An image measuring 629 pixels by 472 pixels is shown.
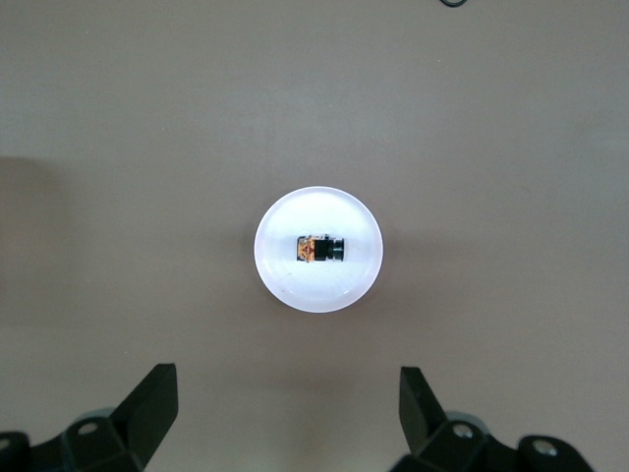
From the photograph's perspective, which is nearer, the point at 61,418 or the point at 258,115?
the point at 258,115

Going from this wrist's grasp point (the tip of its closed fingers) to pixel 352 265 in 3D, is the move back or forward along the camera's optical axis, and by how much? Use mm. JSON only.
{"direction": "forward", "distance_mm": 402}

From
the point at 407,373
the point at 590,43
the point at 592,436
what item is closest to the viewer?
the point at 407,373

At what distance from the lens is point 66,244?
571 millimetres

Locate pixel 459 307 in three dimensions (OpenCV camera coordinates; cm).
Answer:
(21.6, 10.6, 57.6)

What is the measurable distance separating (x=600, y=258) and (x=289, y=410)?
0.53 meters

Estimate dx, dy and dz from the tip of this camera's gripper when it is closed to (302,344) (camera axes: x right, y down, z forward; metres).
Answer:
(-0.012, 0.106, 0.426)

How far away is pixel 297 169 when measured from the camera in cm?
54.9

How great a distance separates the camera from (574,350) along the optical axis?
58.3cm

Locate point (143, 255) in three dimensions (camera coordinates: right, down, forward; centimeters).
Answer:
(-26.1, 2.7, 57.2)

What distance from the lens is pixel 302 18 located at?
51.7 cm

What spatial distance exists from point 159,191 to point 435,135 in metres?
0.41

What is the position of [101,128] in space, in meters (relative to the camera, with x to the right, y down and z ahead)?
(-0.311, -0.158, 0.544)

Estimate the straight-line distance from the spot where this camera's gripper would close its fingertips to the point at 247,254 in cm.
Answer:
41.8

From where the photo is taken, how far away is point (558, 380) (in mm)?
590

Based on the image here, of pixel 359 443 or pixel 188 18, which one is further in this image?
pixel 359 443

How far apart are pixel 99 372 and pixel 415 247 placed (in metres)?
0.53

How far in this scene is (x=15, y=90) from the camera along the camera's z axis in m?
0.54

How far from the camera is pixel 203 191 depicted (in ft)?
1.82

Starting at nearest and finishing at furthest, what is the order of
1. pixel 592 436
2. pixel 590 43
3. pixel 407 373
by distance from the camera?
pixel 407 373, pixel 590 43, pixel 592 436

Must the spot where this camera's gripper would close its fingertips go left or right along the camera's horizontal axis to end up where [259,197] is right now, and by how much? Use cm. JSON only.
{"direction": "left", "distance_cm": 7.2}

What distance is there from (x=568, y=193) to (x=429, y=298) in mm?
251

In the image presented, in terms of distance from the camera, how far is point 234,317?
58.5 centimetres

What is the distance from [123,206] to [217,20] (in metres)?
0.30

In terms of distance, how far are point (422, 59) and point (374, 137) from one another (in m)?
0.12

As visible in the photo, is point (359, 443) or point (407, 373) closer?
point (407, 373)

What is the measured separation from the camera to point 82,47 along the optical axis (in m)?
0.53
